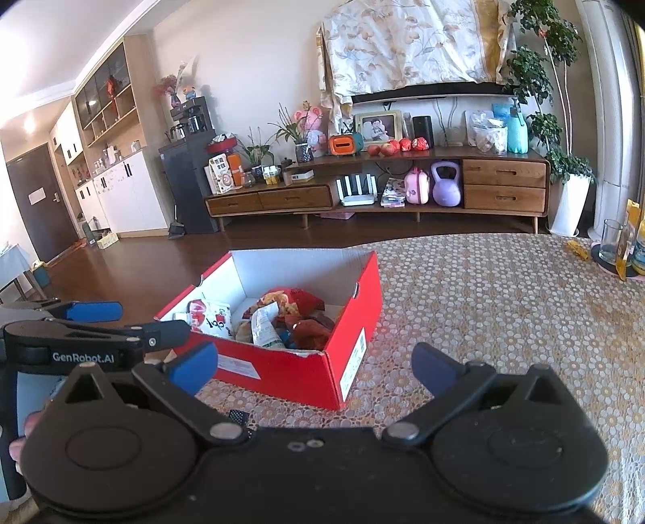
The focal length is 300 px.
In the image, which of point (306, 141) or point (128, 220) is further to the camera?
point (128, 220)

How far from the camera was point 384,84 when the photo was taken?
1.571 m

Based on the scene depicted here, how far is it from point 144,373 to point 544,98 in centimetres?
197.0

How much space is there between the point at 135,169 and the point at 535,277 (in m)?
3.383

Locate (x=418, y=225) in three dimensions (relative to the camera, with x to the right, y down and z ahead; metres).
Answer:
(0.655, -0.323, 1.830)

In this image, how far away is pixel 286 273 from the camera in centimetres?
52.2

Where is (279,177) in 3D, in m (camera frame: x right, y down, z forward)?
(-0.274, -0.729, 2.152)

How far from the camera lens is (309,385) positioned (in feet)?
1.037

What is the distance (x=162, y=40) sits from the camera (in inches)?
79.67

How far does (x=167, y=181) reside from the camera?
106.18 inches

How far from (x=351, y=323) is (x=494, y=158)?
4.913 feet

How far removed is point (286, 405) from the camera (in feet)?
1.166

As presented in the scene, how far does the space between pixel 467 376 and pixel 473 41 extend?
193.9 centimetres

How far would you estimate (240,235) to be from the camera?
2360 mm

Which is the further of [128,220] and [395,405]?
[128,220]

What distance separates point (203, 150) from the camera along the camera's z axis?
2.298 m

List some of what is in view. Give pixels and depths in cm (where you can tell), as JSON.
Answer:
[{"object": "snacks", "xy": [278, 319]}, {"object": "glass", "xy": [611, 242]}, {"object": "table", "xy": [504, 306], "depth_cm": 41.2}]

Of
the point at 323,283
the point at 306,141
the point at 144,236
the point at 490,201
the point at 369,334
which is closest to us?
the point at 369,334
